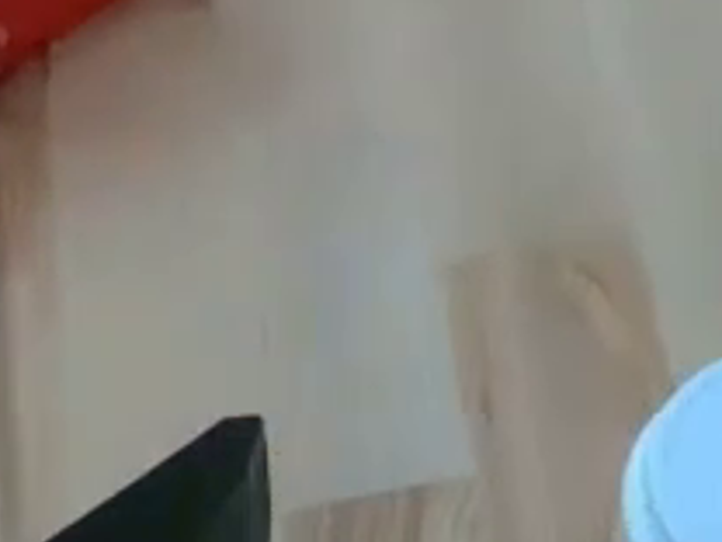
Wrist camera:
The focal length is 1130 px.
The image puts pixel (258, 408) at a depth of 24.4 cm.
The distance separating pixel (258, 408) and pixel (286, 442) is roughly 1.0 cm.
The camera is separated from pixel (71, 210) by 26.9 cm.
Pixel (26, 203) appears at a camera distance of 27.2 cm.
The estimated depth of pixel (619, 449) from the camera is 22.8 cm.
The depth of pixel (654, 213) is 24.5 cm.
